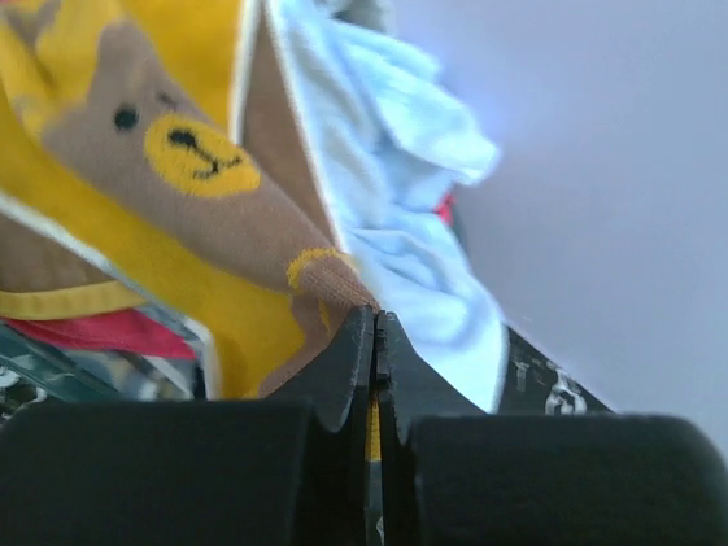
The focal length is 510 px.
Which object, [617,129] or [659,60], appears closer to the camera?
[659,60]

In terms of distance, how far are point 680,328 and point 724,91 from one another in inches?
7.70

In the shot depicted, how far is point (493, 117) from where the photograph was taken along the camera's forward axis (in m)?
0.313

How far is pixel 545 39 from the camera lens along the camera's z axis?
264 mm

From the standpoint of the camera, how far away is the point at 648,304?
0.368 meters

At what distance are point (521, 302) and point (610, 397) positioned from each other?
0.479 feet

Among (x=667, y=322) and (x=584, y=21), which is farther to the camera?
(x=667, y=322)

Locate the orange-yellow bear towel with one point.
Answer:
(162, 167)

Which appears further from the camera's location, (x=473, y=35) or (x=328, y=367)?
(x=473, y=35)

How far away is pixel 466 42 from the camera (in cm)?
28.5

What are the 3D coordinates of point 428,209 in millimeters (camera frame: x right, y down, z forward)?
(44, -43, 339)

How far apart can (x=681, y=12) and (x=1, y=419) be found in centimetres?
38.9

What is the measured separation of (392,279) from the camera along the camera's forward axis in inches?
12.50

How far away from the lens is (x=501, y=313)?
45.4 cm

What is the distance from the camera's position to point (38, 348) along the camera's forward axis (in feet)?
0.917

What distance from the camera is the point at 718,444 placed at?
0.455 metres

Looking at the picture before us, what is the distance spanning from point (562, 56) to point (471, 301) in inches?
5.86

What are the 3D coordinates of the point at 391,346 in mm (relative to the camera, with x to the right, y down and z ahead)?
(6, 16, 112)
